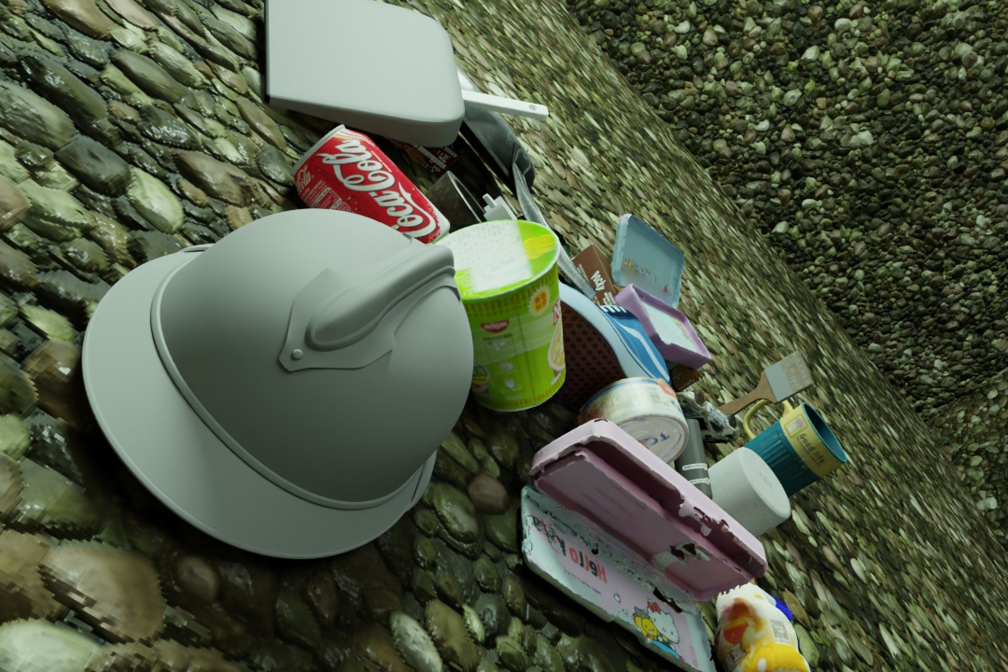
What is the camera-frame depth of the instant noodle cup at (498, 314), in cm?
59.3
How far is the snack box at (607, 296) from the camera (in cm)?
96.8
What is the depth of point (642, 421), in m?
0.682
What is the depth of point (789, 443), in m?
0.979
